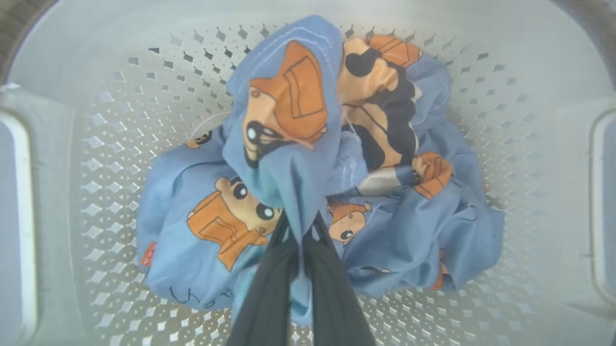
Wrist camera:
pixel (x=128, y=85) depth estimate: 5 inches
pixel (x=367, y=290) distance from viewpoint: 7 inches
pixel (x=59, y=62)–pixel (x=284, y=18) distance: 4 inches
distance from camera to pixel (x=284, y=18): 5 inches
depth of pixel (x=537, y=139): 5 inches
viewer distance to pixel (x=59, y=62): 4 inches
pixel (x=523, y=73) depth from viewpoint: 5 inches
